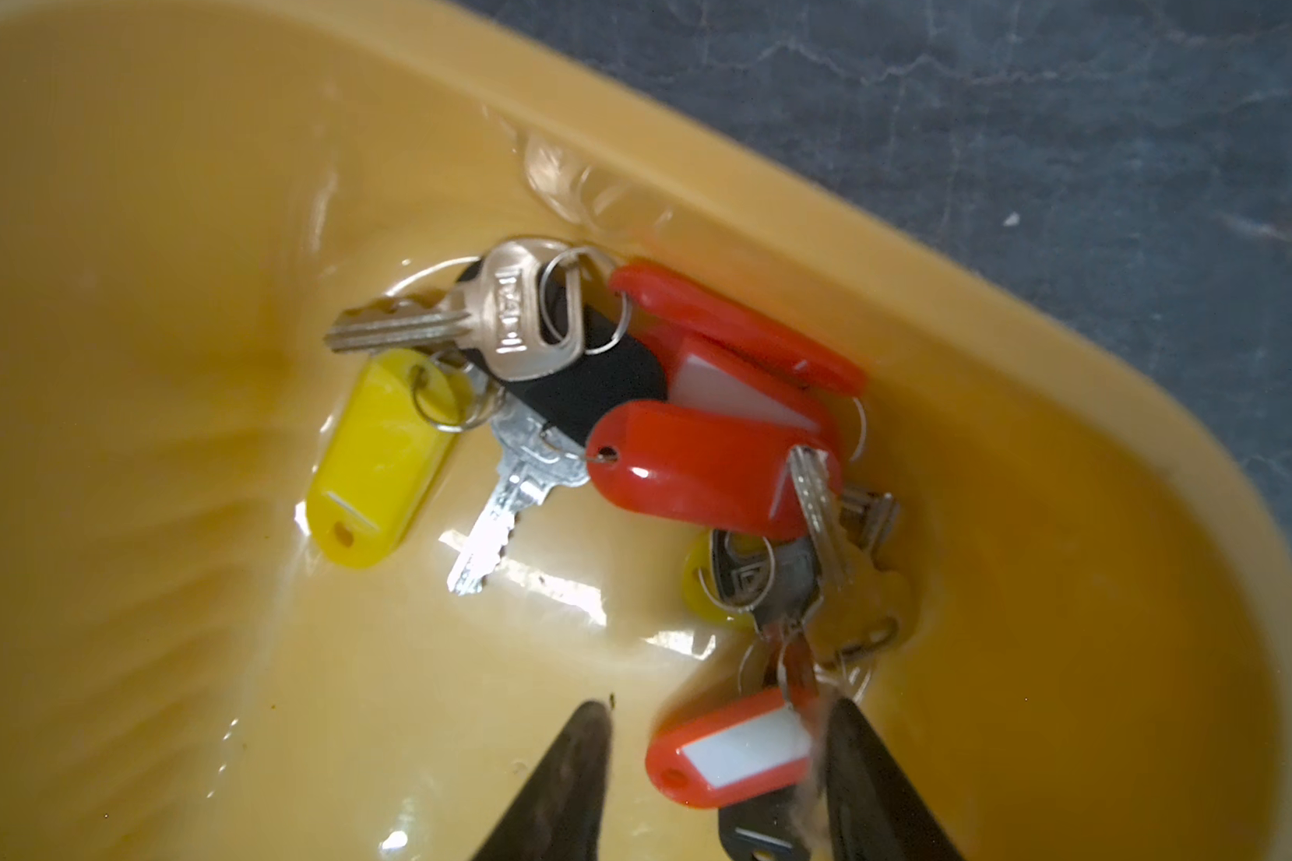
Which of the image's two halves, left or right, should you print if you want the yellow-tagged key @ (381, 462) in the print?
Answer:
Left
If a tool must reach the yellow-tagged key @ (381, 462) from the side facing the red-tagged key @ (688, 465), is that left or right, from the camera's view?
Answer:
Right
